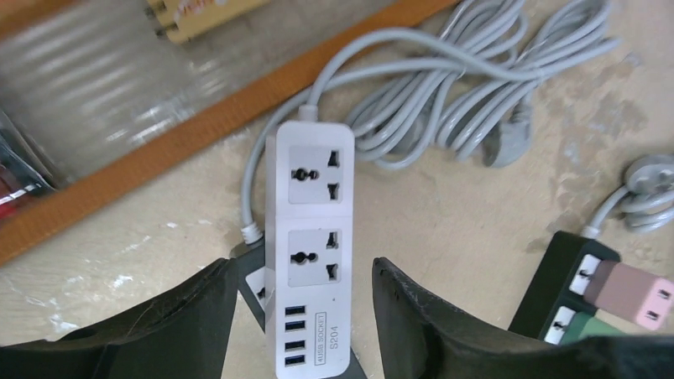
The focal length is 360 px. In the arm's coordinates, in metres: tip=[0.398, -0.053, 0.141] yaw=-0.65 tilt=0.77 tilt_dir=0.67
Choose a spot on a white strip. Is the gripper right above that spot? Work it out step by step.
White strip: at (311, 193)
Where the gripper would land: (284, 237)
Gap right in the image: about 0.017 m
Gap up in the image: about 0.026 m
Image right, in the arm's axes = (cos(yaw), sin(yaw)) = (cos(-0.65), sin(-0.65)) = (0.796, -0.605)
Image up, in the arm's axes = (-sin(yaw), cos(yaw)) = (0.605, 0.796)
Move = gap right * image right + gap up * image up = 0.017 * (0.796, -0.605) + 0.026 * (0.605, 0.796) = (0.029, 0.010) m
New position = tip + move = (0.398, -0.053) + (0.029, 0.010) = (0.427, -0.043) m
Distance to move = sqrt(0.029^2 + 0.010^2) = 0.031 m
Lined up (within 0.02 m)? 0.031 >= 0.02, so no
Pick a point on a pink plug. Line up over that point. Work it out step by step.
Pink plug: at (629, 293)
Where the gripper would land: (284, 237)
Gap right in the image: about 0.269 m
Gap up in the image: about -0.054 m
Image right, in the arm's axes = (cos(yaw), sin(yaw)) = (cos(-0.65), sin(-0.65)) = (0.796, -0.605)
Image up, in the arm's axes = (-sin(yaw), cos(yaw)) = (0.605, 0.796)
Move = gap right * image right + gap up * image up = 0.269 * (0.796, -0.605) + (-0.054) * (0.605, 0.796) = (0.181, -0.206) m
New position = tip + move = (0.398, -0.053) + (0.181, -0.206) = (0.579, -0.259) m
Distance to move = sqrt(0.181^2 + (-0.206)^2) = 0.274 m
Lined up before moving (within 0.02 m)? 0.274 >= 0.02, so no
